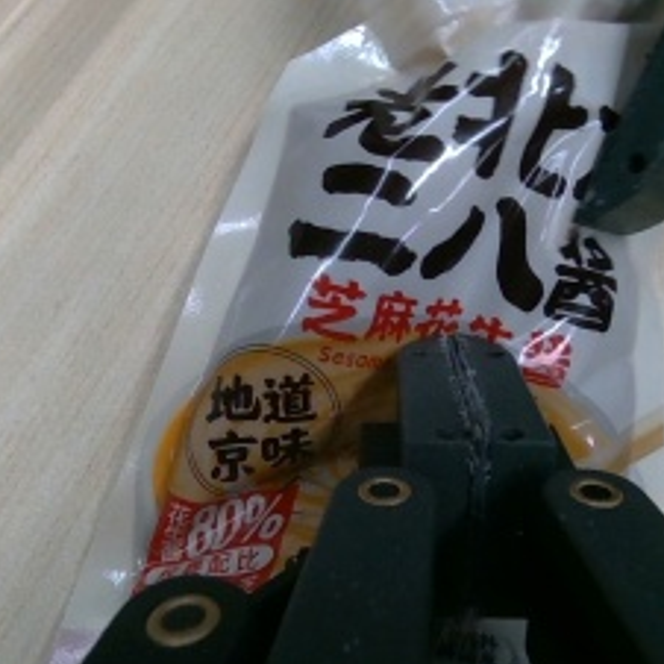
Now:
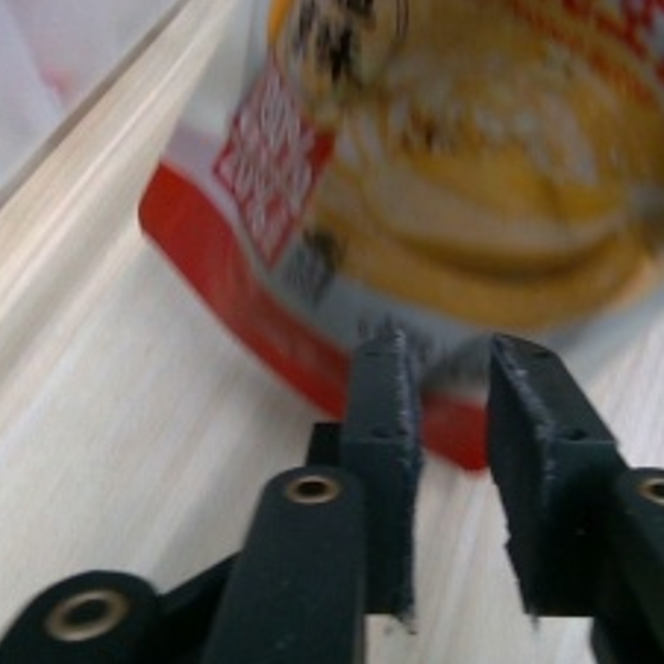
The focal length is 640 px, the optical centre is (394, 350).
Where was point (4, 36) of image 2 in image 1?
out of view
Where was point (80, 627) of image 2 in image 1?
on the gripper
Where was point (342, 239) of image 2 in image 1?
moved
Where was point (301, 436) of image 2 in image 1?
hidden
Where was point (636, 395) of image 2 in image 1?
out of view
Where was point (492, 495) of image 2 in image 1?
hidden
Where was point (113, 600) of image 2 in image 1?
on the gripper
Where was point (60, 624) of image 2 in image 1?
on the gripper
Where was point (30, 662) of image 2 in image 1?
on the gripper
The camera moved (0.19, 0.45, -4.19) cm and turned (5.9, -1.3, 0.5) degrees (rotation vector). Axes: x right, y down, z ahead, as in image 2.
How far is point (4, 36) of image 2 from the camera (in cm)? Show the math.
Same point in image 1: out of view, so can't triangulate
Depth by eye ≈ 13.9 cm
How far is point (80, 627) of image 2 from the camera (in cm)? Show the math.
Same point in image 1: it moves with the camera, so can't triangulate
Depth by eye ≈ 5.4 cm
